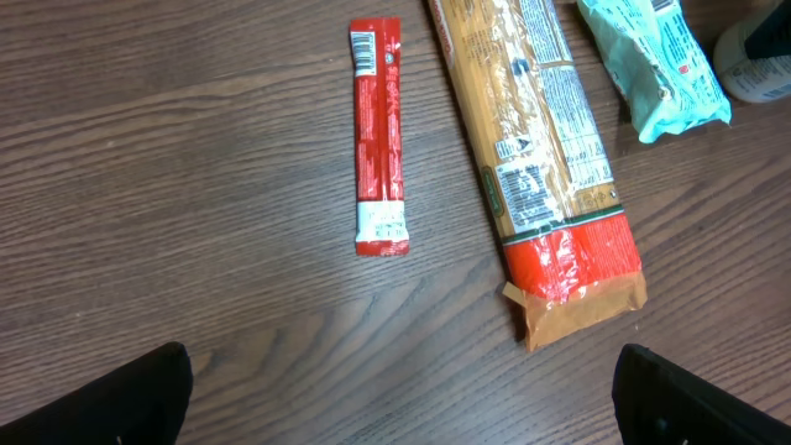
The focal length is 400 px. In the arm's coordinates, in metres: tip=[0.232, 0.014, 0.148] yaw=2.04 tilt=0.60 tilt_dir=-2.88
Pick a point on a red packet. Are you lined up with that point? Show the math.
Red packet: pixel (383, 236)
Where the gripper would land if lowered straight down: (358, 309)
Error right in the picture ≈ 0.014 m
Error up in the picture ≈ 0.046 m
Picture right, in the arm's axes = (cos(yaw), sin(yaw)) = (cos(2.04), sin(2.04)) = (-0.452, 0.892)
Picture up, in the arm's axes = (-sin(yaw), cos(yaw)) = (-0.892, -0.452)
Move = error right × picture right + error up × picture up = 0.014 × (-0.452, 0.892) + 0.046 × (-0.892, -0.452) = (-0.047, -0.008) m
Goal = tip + move = (0.232, 0.014) + (-0.047, -0.008) = (0.185, 0.006) m
Length of the move = √((-0.047)² + (-0.008)²) = 0.048 m
Lined up (within 0.02 m)? 0.048 ≥ 0.02, so no
